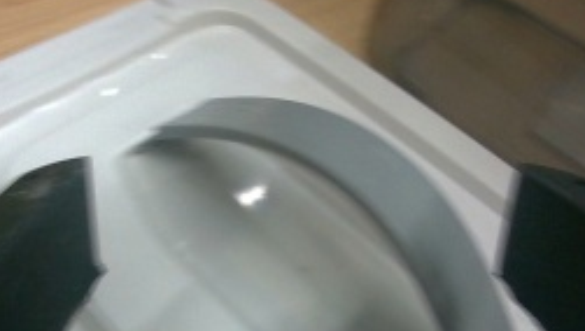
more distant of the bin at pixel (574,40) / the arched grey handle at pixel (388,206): the bin
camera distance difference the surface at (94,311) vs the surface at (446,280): 0.022 m
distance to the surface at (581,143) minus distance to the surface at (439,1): -0.045 m
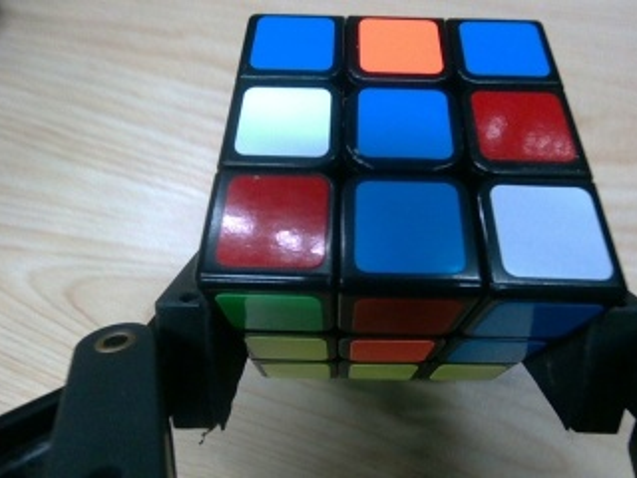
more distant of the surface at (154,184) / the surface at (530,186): the surface at (154,184)
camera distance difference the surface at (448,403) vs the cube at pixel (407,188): 0.056 m
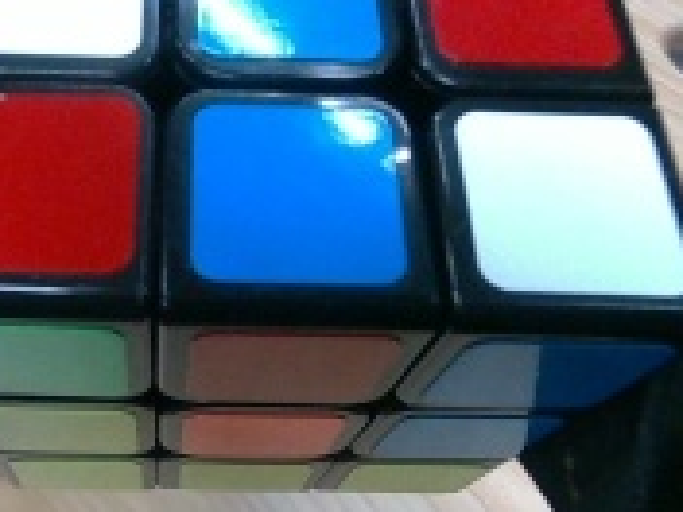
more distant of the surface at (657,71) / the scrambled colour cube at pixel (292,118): the surface at (657,71)
